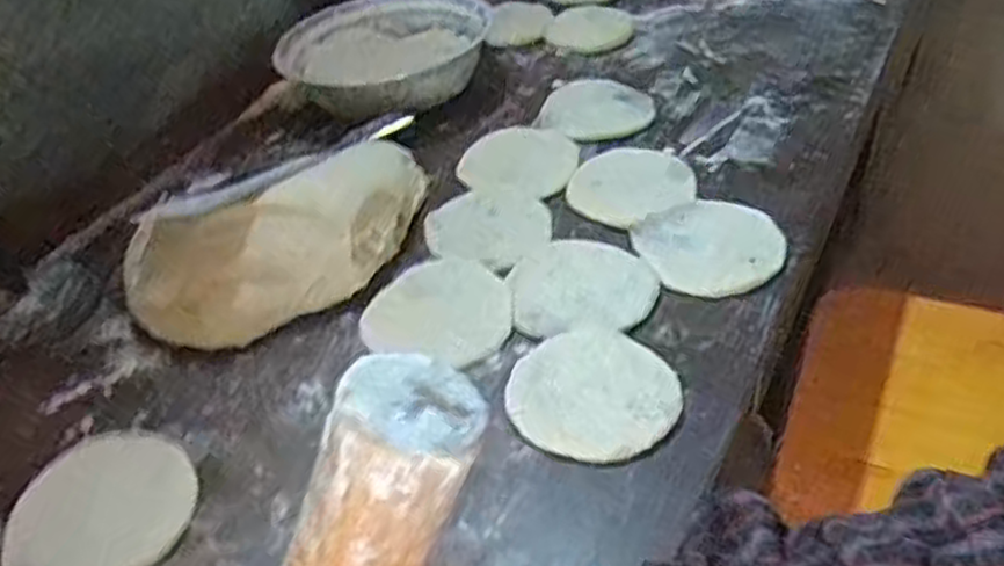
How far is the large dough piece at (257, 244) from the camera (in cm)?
68.6
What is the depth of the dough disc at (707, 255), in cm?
67.8
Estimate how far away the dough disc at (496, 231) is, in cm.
72.9
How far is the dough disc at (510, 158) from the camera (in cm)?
78.8
